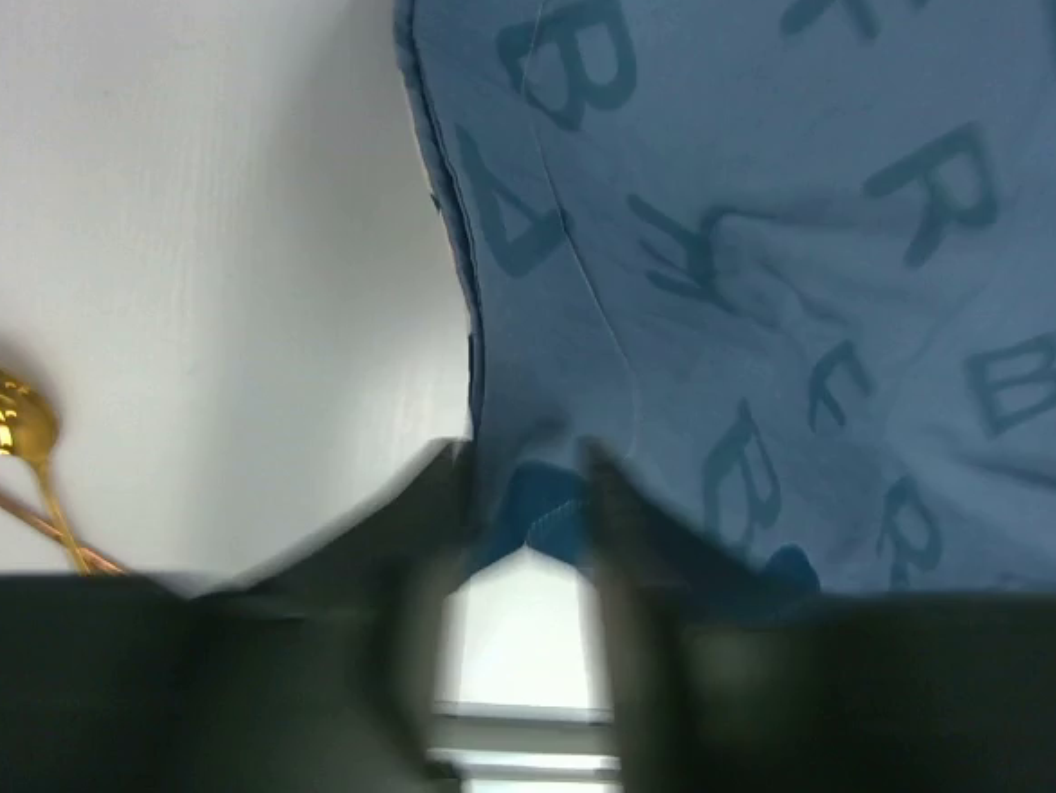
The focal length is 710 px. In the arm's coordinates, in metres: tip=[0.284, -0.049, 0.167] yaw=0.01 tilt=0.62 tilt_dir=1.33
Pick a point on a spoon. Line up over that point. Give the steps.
Spoon: at (8, 415)
Spot straight below the gripper: (462, 309)
Offset right in the picture ≈ -0.183 m
Offset up in the picture ≈ -0.034 m
Picture right, in the arm's axes = (cos(yaw), sin(yaw)) = (cos(0.01), sin(0.01)) = (1.000, 0.010)
Picture up, in the arm's axes = (-sin(yaw), cos(yaw)) = (-0.010, 1.000)
Move = offset right × picture right + offset up × picture up = -0.183 × (1.000, 0.010) + (-0.034) × (-0.010, 1.000) = (-0.183, -0.036) m
Target = tip + move = (0.284, -0.049) + (-0.183, -0.036) = (0.101, -0.085) m
Length of the move = √((-0.183)² + (-0.036)²) = 0.187 m
Lined up already (within 0.02 m)? 0.187 ≥ 0.02, so no
